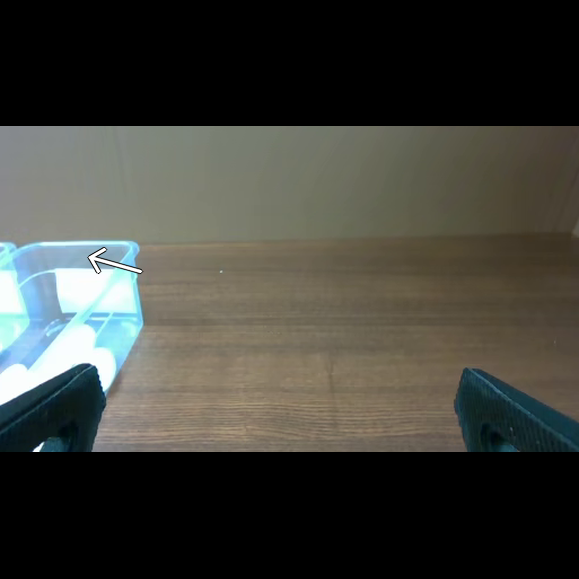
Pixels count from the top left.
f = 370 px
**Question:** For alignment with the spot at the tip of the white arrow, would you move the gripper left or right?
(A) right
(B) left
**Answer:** (B)

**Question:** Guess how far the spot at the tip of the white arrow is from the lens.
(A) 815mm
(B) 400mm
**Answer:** (B)

